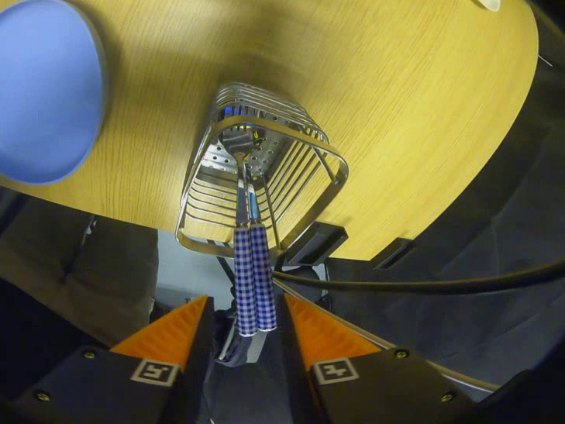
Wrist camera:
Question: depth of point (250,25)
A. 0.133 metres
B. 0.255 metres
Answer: A

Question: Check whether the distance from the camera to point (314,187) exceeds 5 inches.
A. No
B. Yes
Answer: B

